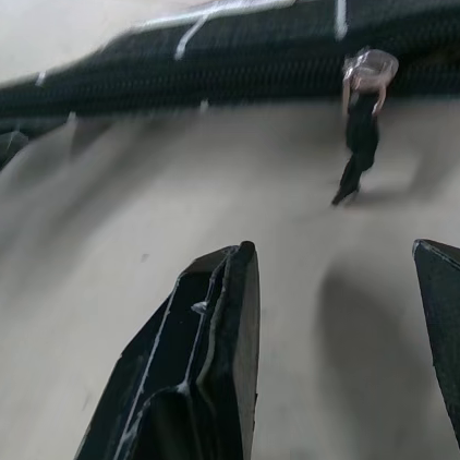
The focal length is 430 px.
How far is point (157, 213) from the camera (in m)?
0.164
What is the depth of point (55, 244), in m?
0.170
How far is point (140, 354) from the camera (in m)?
0.062
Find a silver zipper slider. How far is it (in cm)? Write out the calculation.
Pixel: (371, 69)
Edges: (344, 82), (389, 84)
Size in the image = √((389 - 344)² + (84 - 82)²) = 45 px
Real size ≈ 1.1 cm
Distance = focal length × real size / size in the image = 430 × 1.1 / 45 = 10.5 cm
